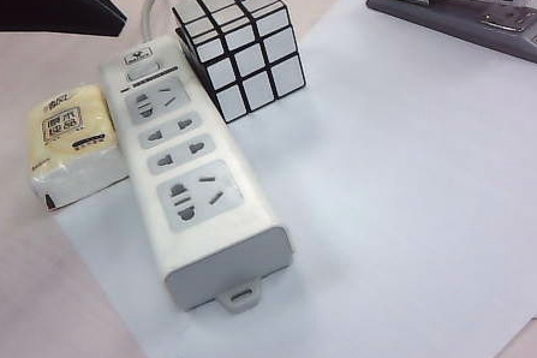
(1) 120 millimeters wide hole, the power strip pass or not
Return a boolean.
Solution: True
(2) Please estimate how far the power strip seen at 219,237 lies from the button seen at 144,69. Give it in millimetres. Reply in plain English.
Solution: About 156 millimeters.
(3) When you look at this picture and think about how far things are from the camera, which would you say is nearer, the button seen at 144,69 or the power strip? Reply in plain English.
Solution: The power strip is nearer the lens.
